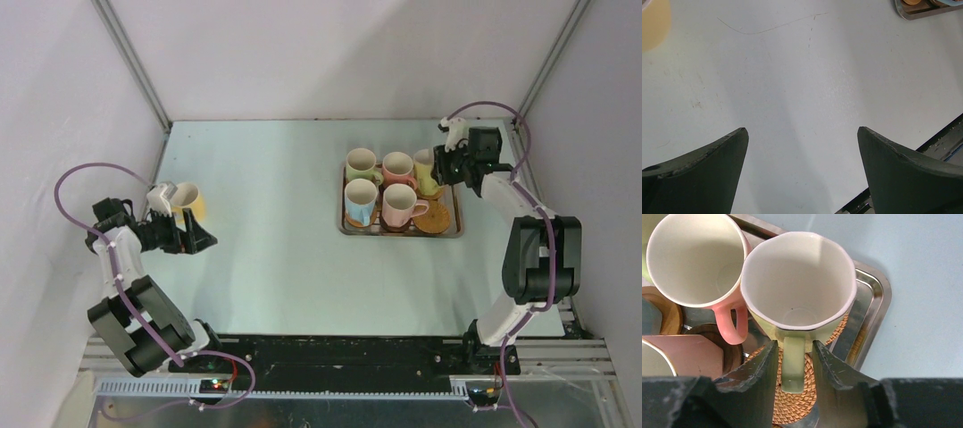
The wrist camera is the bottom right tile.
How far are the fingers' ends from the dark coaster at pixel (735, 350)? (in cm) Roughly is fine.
Approx. 13 cm
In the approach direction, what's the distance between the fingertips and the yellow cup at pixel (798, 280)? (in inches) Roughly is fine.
Approx. 2 in
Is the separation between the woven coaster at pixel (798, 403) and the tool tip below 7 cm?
No
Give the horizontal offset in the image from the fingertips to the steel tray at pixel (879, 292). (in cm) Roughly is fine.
Right 11 cm
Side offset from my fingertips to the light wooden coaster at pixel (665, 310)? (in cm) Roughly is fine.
Left 17 cm
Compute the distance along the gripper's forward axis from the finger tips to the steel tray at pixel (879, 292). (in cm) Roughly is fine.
Approx. 10 cm
